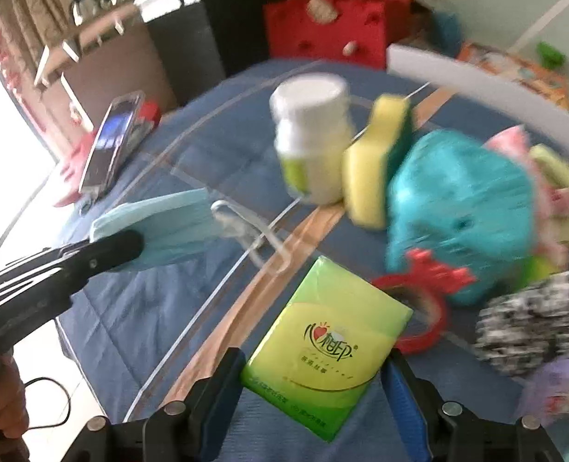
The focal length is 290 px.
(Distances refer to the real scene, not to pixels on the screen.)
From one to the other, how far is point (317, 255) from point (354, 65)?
405mm

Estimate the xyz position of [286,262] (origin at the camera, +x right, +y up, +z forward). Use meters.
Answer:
(0.001, -0.024, 0.214)

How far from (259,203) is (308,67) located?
0.334m

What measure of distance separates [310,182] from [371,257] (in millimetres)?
75

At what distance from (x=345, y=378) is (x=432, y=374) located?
0.089 metres

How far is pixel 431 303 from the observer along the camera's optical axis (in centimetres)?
15.9

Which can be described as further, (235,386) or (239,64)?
(239,64)

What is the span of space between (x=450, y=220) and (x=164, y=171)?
310 mm

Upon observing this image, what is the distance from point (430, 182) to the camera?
0.129 meters

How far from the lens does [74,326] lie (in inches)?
8.66

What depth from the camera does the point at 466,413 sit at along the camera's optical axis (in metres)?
0.058

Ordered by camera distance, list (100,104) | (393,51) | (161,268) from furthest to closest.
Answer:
(100,104), (393,51), (161,268)

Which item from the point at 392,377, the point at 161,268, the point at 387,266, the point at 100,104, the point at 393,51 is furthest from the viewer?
the point at 100,104

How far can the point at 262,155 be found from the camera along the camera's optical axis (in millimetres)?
302

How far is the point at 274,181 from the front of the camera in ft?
0.900

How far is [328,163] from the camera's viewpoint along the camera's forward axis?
20.6cm

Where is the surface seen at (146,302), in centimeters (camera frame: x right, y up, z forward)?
(-12.1, -5.7, 21.9)

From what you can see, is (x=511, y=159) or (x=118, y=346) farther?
(x=118, y=346)

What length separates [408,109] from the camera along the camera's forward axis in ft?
0.633

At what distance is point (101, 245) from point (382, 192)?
17.4 cm

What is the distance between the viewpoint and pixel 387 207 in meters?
0.184

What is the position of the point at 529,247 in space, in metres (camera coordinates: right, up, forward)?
(0.119, -0.002, 0.101)

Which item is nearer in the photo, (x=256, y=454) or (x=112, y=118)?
(x=256, y=454)
